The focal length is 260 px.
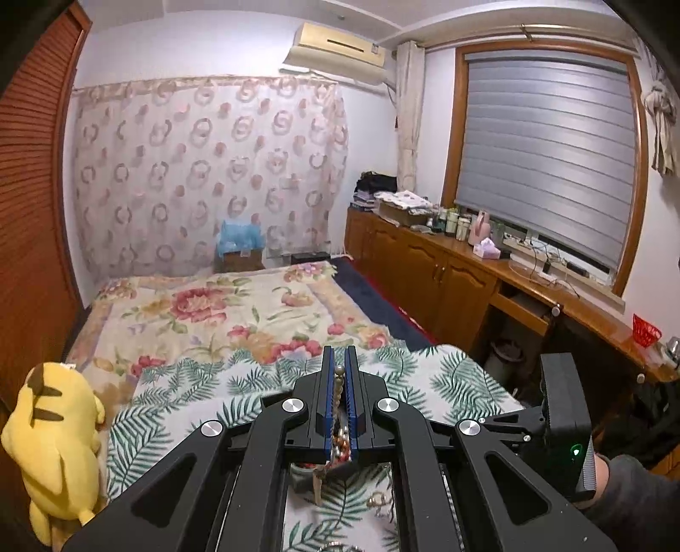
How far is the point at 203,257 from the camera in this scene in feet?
6.180

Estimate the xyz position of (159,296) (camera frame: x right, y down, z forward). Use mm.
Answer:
(-869, 33, 1046)

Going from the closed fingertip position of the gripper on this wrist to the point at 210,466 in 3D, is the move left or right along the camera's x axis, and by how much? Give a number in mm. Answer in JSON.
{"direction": "left", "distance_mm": 34}

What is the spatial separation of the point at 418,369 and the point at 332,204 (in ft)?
6.539

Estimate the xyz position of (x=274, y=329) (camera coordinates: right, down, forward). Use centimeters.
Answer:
(-25.4, 15.7, 98.7)

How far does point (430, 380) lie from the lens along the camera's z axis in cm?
44.7

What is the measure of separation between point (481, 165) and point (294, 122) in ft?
4.854

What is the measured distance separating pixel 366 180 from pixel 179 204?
156.2 centimetres

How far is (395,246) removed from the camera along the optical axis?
1.881 meters

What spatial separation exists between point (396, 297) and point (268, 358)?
130.2 centimetres

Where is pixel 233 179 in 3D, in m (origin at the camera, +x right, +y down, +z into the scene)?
(-0.812, -0.842, 1.765)

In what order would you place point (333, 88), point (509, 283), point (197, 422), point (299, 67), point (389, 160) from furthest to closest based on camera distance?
1. point (389, 160)
2. point (333, 88)
3. point (299, 67)
4. point (509, 283)
5. point (197, 422)

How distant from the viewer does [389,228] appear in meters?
1.913

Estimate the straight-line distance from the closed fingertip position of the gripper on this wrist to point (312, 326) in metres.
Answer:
0.920

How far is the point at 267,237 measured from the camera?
6.855 ft

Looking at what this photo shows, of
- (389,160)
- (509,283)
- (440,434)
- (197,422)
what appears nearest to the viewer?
(440,434)

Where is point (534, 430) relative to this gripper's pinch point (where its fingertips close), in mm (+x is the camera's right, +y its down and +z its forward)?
(174, 92, 29)

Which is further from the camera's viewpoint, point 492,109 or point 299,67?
point 299,67

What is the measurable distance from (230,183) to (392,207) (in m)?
1.245

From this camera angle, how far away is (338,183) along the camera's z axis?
7.093 feet

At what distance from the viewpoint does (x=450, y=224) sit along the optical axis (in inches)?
70.20

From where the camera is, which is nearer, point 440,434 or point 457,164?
point 440,434

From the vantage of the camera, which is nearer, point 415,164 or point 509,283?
point 509,283

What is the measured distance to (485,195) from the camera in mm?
1621

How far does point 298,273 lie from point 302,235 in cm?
85.3

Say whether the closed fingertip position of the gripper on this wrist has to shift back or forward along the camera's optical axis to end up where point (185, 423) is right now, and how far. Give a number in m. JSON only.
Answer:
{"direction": "forward", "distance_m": 0.165}

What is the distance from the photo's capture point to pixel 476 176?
5.425 feet
